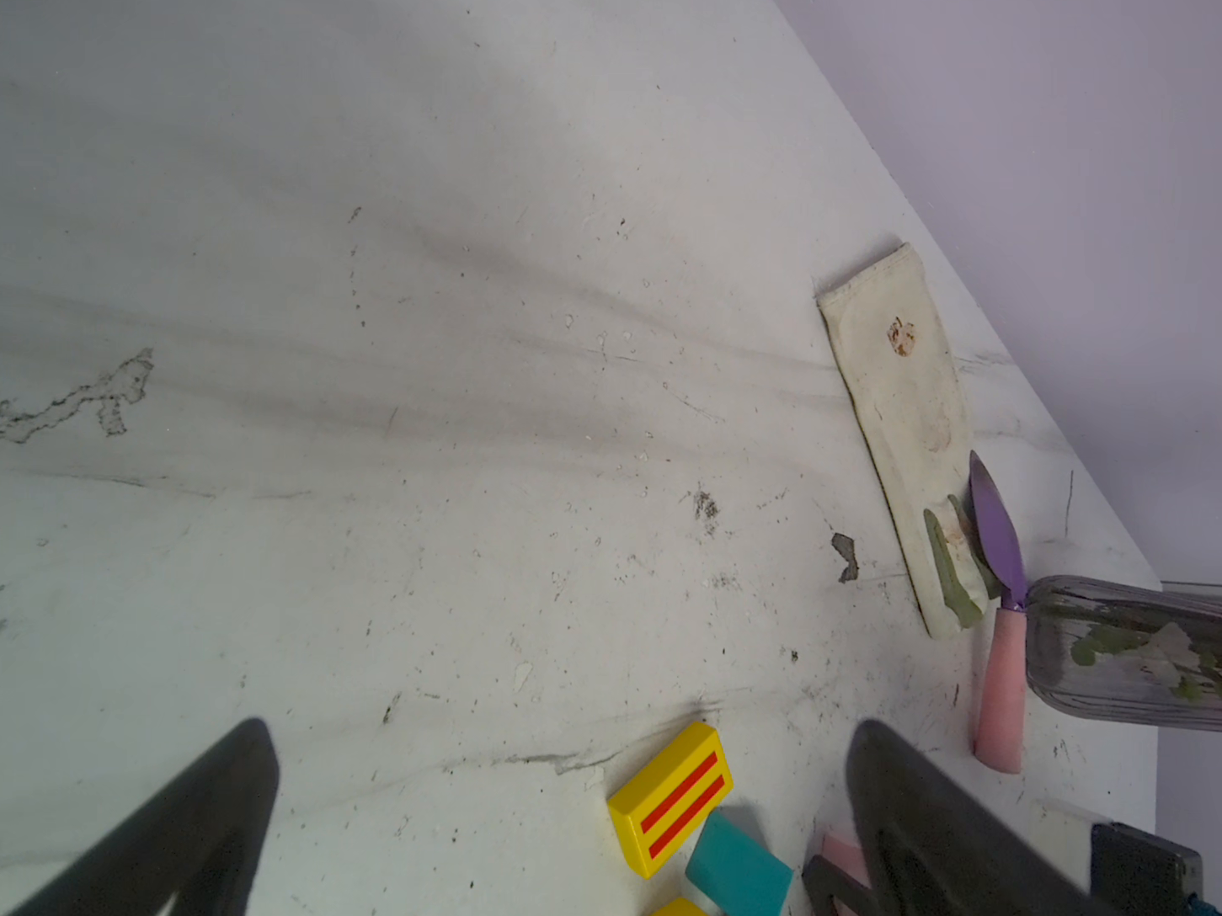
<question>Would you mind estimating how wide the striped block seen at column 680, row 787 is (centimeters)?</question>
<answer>I'd estimate 3.4 cm.</answer>
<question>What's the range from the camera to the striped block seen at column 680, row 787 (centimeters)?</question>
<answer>Around 24.6 cm.</answer>
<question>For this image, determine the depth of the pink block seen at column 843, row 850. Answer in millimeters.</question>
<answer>309 mm.</answer>
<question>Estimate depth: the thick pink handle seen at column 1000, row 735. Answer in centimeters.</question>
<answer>That's 39.0 cm.</answer>
